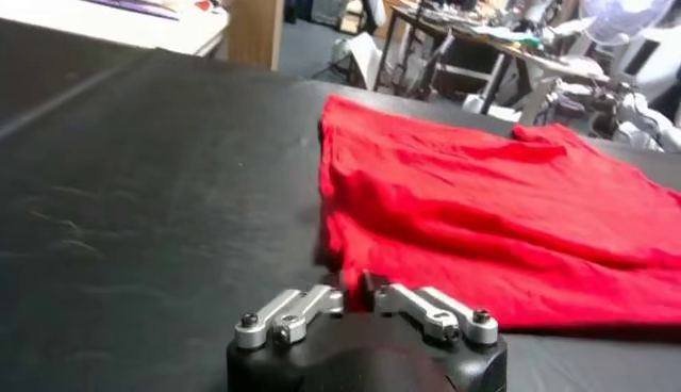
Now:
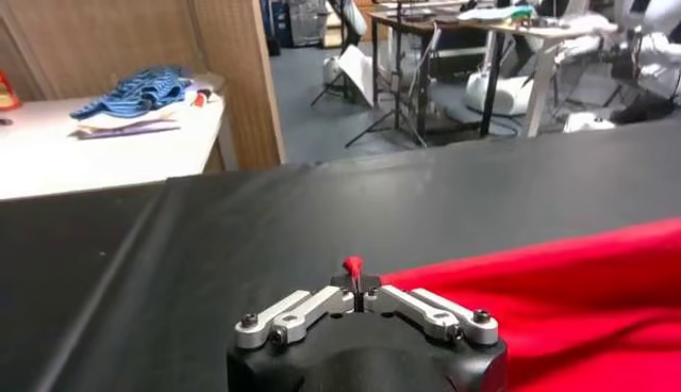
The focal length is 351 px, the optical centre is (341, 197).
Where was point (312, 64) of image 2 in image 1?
[323, 42]
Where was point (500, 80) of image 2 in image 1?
[495, 105]
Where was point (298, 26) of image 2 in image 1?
[320, 1]
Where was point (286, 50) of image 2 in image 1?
[302, 22]
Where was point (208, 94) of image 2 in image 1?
[215, 4]
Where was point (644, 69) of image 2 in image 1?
[621, 126]
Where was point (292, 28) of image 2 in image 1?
[313, 2]
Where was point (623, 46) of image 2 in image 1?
[609, 96]
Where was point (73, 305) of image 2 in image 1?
[29, 101]
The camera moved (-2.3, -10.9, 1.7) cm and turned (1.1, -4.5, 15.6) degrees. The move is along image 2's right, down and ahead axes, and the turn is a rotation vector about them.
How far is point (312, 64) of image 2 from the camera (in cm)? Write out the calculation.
In image 1: (323, 42)
Lens distortion: small
Without the rotation = (323, 42) rotated by (-1.1, 4.5, -15.6) degrees = (311, 57)
Shift in y = 57 − 64 = -7 px, too small to triangulate
Depth by eye ≈ 470.8 cm
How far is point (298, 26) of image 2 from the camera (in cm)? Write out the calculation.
In image 1: (320, 1)
Lens distortion: small
Without the rotation = (320, 1) rotated by (-1.1, 4.5, -15.6) degrees = (297, 20)
Shift in y = 20 − 26 = -6 px, too small to triangulate
Depth by eye ≈ 563.0 cm
